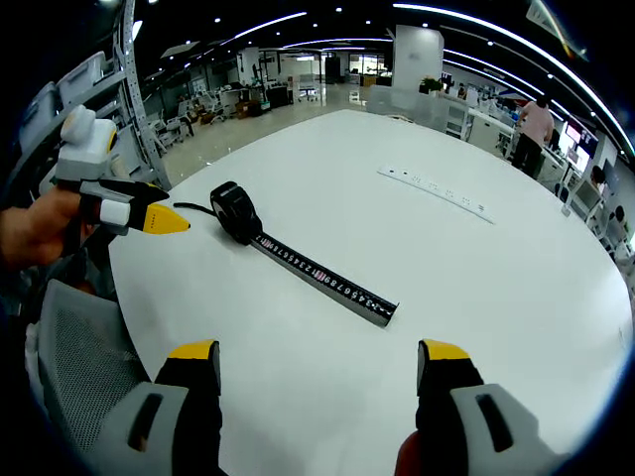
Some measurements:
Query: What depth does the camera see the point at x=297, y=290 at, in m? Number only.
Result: 0.265
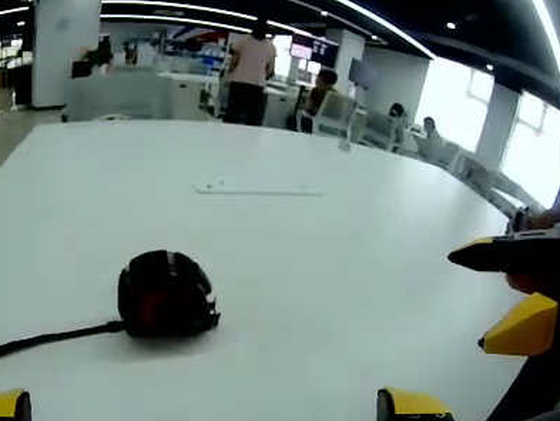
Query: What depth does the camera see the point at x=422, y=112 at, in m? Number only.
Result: 6.011
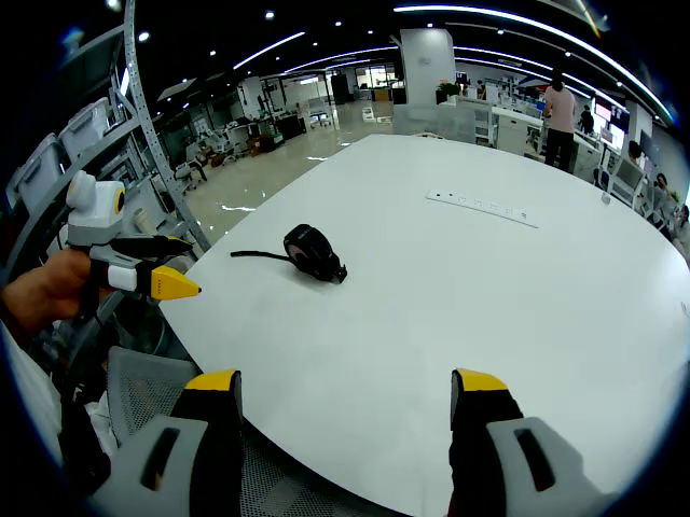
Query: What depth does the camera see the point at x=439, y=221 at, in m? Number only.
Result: 0.457
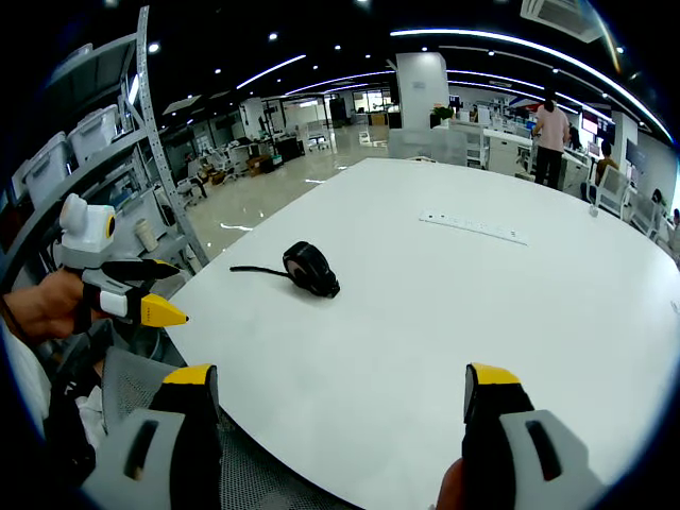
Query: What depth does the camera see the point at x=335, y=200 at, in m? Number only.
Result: 0.719
